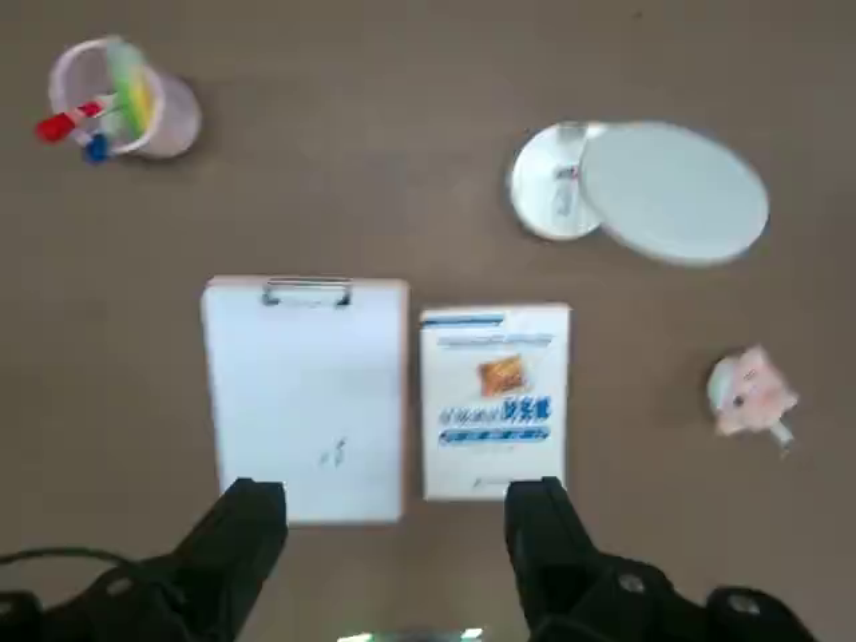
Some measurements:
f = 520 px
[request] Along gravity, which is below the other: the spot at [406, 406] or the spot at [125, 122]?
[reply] The spot at [406, 406]
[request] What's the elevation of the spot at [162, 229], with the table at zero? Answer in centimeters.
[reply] Around 0 cm
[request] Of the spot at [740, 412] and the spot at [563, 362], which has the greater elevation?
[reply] The spot at [740, 412]
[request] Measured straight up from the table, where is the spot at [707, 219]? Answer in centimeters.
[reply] Around 29 cm
